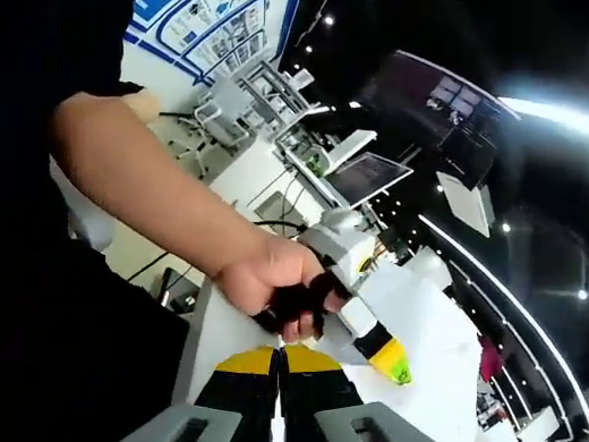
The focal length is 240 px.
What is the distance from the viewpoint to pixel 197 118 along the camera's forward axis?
2146 millimetres

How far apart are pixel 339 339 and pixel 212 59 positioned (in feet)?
10.645

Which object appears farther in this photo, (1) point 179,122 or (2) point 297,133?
(2) point 297,133

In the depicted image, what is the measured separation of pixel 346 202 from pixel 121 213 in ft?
1.947

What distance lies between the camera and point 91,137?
13.8cm

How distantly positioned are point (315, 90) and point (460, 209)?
4.227 meters

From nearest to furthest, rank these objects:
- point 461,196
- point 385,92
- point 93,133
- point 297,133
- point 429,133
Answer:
point 93,133 → point 429,133 → point 385,92 → point 461,196 → point 297,133

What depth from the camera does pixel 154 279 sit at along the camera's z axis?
1.042 meters

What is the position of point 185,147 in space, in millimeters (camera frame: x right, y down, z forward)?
(-1261, -881, 2504)

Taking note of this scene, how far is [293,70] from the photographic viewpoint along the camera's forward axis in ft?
16.970

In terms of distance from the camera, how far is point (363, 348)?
6.07 inches

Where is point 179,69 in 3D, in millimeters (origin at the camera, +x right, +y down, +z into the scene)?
(-1171, -1644, 1947)

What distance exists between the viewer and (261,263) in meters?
0.198

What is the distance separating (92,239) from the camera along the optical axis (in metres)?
0.206

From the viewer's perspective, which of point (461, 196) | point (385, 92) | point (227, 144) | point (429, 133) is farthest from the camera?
point (461, 196)

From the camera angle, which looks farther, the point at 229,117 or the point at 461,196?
the point at 461,196

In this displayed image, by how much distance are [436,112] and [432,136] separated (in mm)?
99

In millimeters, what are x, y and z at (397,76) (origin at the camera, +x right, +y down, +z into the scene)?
(416, -582, 764)

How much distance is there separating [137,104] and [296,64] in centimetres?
564.8

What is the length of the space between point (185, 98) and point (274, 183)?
2.271 m

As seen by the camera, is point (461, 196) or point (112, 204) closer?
point (112, 204)

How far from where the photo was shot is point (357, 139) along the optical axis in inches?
139.04

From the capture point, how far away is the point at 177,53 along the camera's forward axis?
63.21 inches
